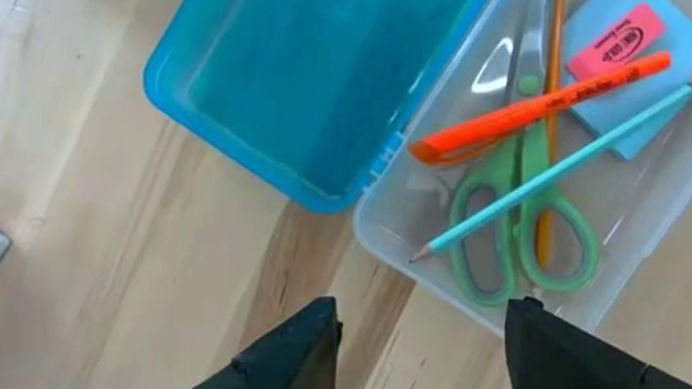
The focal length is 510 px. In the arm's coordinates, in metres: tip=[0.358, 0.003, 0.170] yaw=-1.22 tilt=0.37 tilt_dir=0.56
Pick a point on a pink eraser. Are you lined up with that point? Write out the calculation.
Pink eraser: pixel (614, 44)
Spot straight below the gripper: (430, 275)
Offset right in the picture ≈ 0.097 m
Offset up in the picture ≈ 0.121 m
Picture right, in the arm's axes = (cos(yaw), sin(yaw)) = (cos(-1.22), sin(-1.22)) = (0.344, -0.939)
Picture up, in the arm's axes = (-sin(yaw), cos(yaw)) = (0.939, 0.344)
Move = offset right × picture right + offset up × picture up = 0.097 × (0.344, -0.939) + 0.121 × (0.939, 0.344) = (0.147, -0.049) m
Target = tip + move = (0.358, 0.003) + (0.147, -0.049) = (0.505, -0.046) m
Distance to move = √(0.147² + (-0.049)²) = 0.155 m
Lined up (within 0.02 m)? 0.155 ≥ 0.02, so no
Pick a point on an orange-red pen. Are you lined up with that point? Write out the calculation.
Orange-red pen: pixel (538, 111)
Spot straight below the gripper: (430, 275)
Offset right in the picture ≈ 0.055 m
Offset up in the picture ≈ 0.084 m
Picture right, in the arm's axes = (cos(yaw), sin(yaw)) = (cos(-1.22), sin(-1.22)) = (0.344, -0.939)
Picture up, in the arm's axes = (-sin(yaw), cos(yaw)) = (0.939, 0.344)
Move = offset right × picture right + offset up × picture up = 0.055 × (0.344, -0.939) + 0.084 × (0.939, 0.344) = (0.098, -0.023) m
Target = tip + move = (0.358, 0.003) + (0.098, -0.023) = (0.456, -0.020) m
Distance to move = √(0.098² + (-0.023)²) = 0.101 m
Lined up (within 0.02 m)? 0.101 ≥ 0.02, so no
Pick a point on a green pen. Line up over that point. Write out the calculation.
Green pen: pixel (587, 153)
Spot straight below the gripper: (430, 275)
Offset right in the picture ≈ 0.079 m
Offset up in the picture ≈ 0.062 m
Picture right, in the arm's axes = (cos(yaw), sin(yaw)) = (cos(-1.22), sin(-1.22)) = (0.344, -0.939)
Picture up, in the arm's axes = (-sin(yaw), cos(yaw)) = (0.939, 0.344)
Move = offset right × picture right + offset up × picture up = 0.079 × (0.344, -0.939) + 0.062 × (0.939, 0.344) = (0.085, -0.053) m
Target = tip + move = (0.358, 0.003) + (0.085, -0.053) = (0.443, -0.050) m
Distance to move = √(0.085² + (-0.053)²) = 0.100 m
Lined up already (within 0.02 m)? 0.100 ≥ 0.02, so no
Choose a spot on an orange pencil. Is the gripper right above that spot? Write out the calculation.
Orange pencil: pixel (555, 43)
Spot straight below the gripper: (430, 275)
Offset right in the picture ≈ 0.068 m
Offset up in the picture ≈ 0.124 m
Picture right, in the arm's axes = (cos(yaw), sin(yaw)) = (cos(-1.22), sin(-1.22)) = (0.344, -0.939)
Picture up, in the arm's axes = (-sin(yaw), cos(yaw)) = (0.939, 0.344)
Move = offset right × picture right + offset up × picture up = 0.068 × (0.344, -0.939) + 0.124 × (0.939, 0.344) = (0.140, -0.021) m
Target = tip + move = (0.358, 0.003) + (0.140, -0.021) = (0.498, -0.018) m
Distance to move = √(0.140² + (-0.021)²) = 0.142 m
Lined up (within 0.02 m)? 0.142 ≥ 0.02, so no
